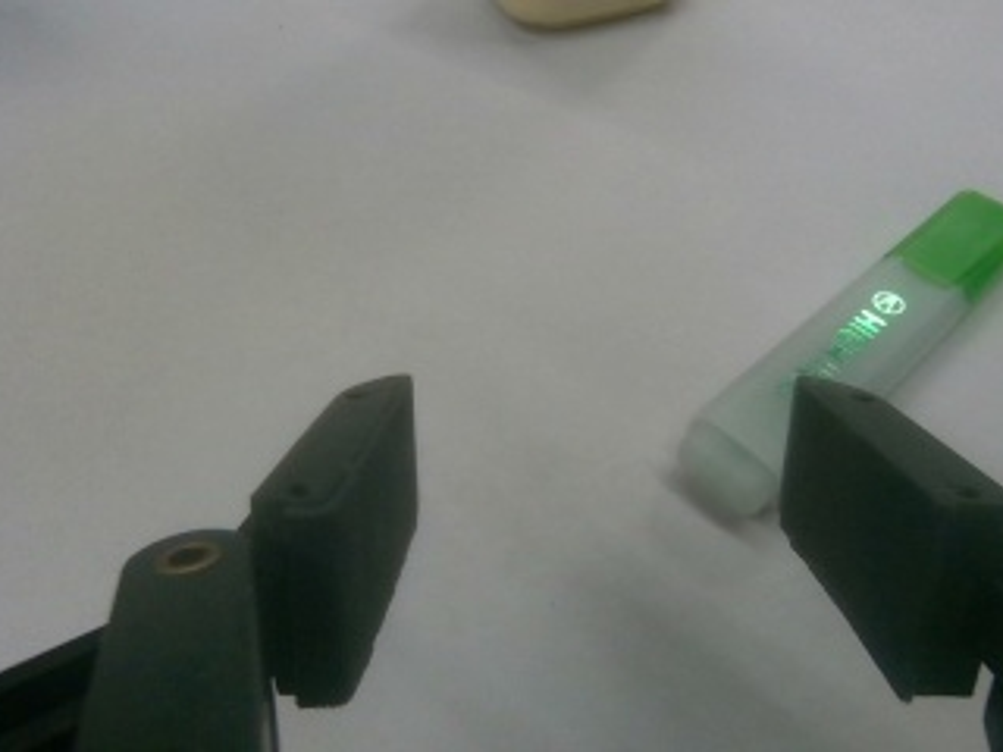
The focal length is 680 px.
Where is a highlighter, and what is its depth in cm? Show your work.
Position in the image: (882, 324)
Endpoints: (821, 312), (891, 387)
Apparent size = √((891 - 821)² + (387 - 312)²) = 103 px
True size ≈ 2.5 cm
Depth = focal length × true size / apparent size = 680 × 2.5 / 103 = 16.5 cm
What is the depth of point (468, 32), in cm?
27.7
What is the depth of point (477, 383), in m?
0.171
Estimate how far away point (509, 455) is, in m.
0.159
